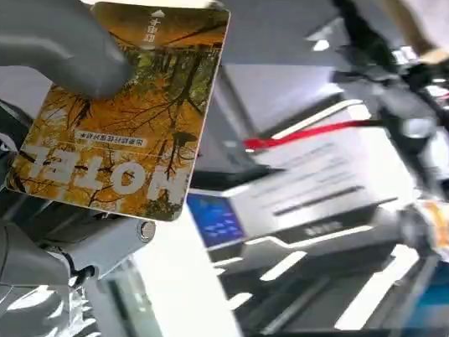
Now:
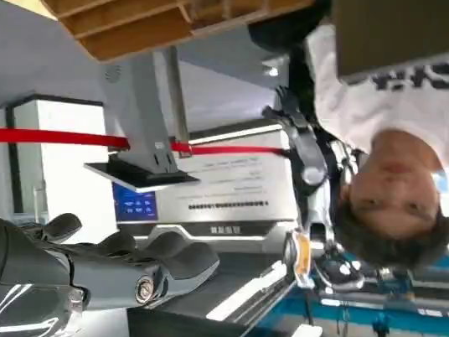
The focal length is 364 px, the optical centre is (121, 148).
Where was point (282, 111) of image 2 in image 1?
[353, 70]
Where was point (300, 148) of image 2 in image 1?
[390, 104]
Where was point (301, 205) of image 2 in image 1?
[415, 166]
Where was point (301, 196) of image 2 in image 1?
[409, 156]
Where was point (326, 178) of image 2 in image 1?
[437, 126]
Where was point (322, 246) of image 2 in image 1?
out of view
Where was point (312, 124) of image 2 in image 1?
[395, 73]
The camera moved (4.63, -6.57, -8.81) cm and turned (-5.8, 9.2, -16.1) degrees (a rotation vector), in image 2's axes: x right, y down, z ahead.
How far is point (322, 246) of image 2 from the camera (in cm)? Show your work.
Same point in image 1: out of view, so can't triangulate
Depth ≈ 187.1 cm
